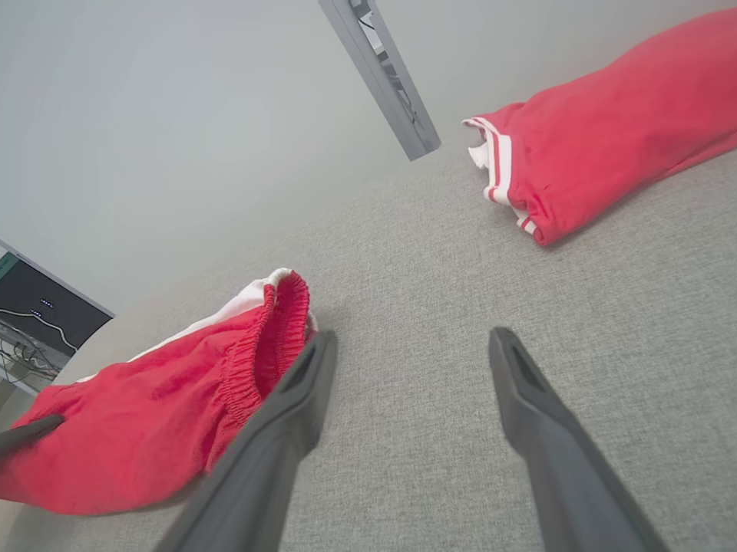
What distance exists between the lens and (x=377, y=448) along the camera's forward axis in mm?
186

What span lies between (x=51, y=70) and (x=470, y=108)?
716mm

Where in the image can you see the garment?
(148, 415)

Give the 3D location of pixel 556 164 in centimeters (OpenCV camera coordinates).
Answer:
(11.2, -6.7, 22.1)

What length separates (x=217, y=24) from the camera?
62.5 cm

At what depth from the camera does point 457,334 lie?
203mm

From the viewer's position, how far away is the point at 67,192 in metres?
0.868

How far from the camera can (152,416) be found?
0.886ft

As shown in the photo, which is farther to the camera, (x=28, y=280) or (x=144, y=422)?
(x=28, y=280)

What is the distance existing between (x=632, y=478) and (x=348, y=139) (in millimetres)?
678

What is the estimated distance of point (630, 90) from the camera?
0.744ft

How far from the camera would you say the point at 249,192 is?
0.807 m

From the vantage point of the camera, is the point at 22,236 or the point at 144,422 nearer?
the point at 144,422

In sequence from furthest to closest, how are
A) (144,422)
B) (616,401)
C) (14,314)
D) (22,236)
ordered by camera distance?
(14,314) → (22,236) → (144,422) → (616,401)

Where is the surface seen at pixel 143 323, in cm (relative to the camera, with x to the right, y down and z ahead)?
(-31.0, 6.7, 55.2)

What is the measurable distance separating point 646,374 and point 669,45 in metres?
0.234

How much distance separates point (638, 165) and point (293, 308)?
0.698ft

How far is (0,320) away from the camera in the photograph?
1383 mm
